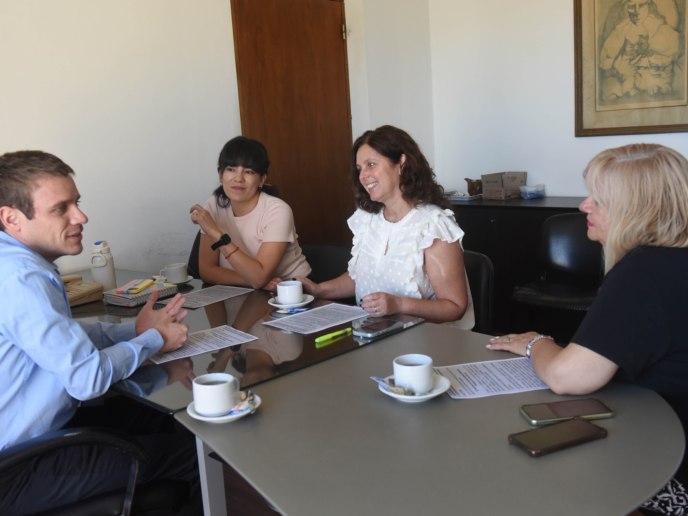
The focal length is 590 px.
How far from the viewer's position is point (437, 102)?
461 cm

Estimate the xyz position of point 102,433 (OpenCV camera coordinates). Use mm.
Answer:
(-545, 397, 1339)

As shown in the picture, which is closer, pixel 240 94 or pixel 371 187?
pixel 371 187

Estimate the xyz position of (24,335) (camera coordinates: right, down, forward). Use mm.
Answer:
(-716, 175, 1330)

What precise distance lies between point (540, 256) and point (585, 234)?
10.5 inches

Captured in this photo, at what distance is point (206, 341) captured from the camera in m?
1.70

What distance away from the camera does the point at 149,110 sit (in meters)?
3.18

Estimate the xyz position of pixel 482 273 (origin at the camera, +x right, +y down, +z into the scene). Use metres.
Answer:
(0.50, 0.05, 2.14)

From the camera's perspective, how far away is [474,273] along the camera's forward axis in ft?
7.13

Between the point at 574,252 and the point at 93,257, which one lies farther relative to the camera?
the point at 574,252

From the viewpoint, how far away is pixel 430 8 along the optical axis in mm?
4486

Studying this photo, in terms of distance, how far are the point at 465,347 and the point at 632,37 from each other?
2948 millimetres

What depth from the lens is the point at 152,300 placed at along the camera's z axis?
6.15ft

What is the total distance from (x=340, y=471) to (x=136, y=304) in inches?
58.0

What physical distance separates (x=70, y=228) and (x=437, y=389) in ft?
3.31

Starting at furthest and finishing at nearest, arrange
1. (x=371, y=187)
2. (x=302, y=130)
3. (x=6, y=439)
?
(x=302, y=130) > (x=371, y=187) > (x=6, y=439)

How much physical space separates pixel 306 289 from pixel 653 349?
128 cm

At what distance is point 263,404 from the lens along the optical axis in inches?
50.0

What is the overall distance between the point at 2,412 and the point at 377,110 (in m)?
3.28

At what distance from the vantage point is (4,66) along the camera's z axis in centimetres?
266

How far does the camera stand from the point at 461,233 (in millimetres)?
2025

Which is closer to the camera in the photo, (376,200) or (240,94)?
(376,200)

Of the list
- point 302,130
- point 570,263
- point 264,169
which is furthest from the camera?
point 302,130
